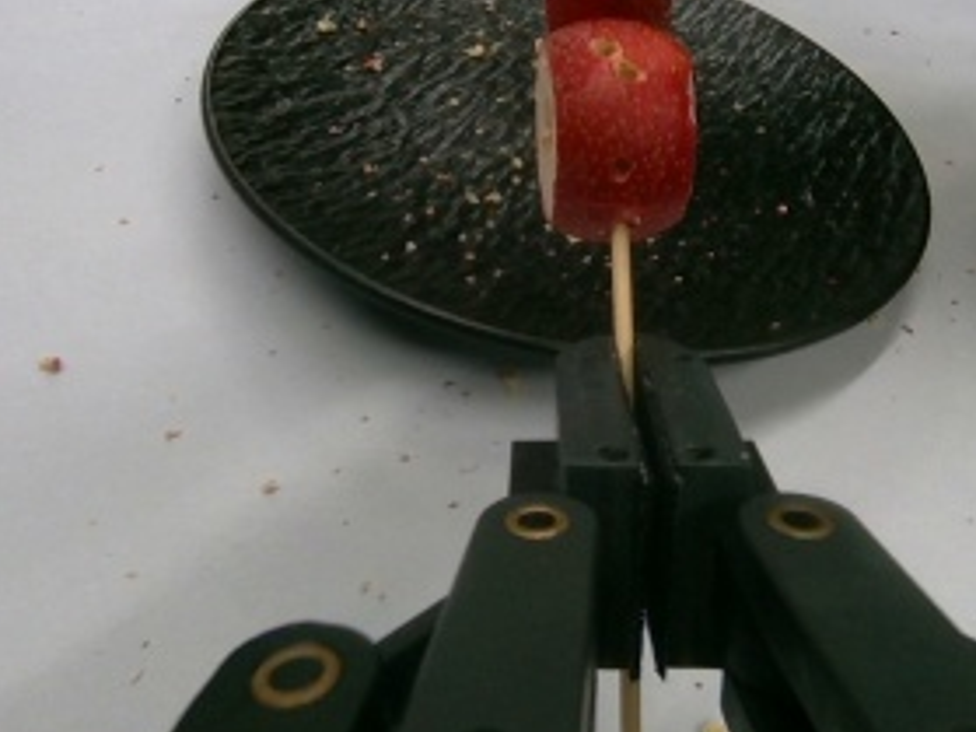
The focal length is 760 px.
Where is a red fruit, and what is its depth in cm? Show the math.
Location: (613, 71)
Opposite edges: (615, 22), (615, 222)
Span in the image = 222 - 22 = 200 px
Physical span ≈ 2.5 cm
Distance from the camera = focal length * physical span / span in the image = 760 * 2.5 / 200 = 9.5 cm
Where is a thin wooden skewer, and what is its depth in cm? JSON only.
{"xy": [624, 260], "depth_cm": 9.9}
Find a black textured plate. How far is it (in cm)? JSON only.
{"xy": [372, 71], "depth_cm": 23.4}
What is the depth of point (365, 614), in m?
0.137
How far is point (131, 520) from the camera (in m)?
0.141
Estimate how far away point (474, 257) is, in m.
0.183
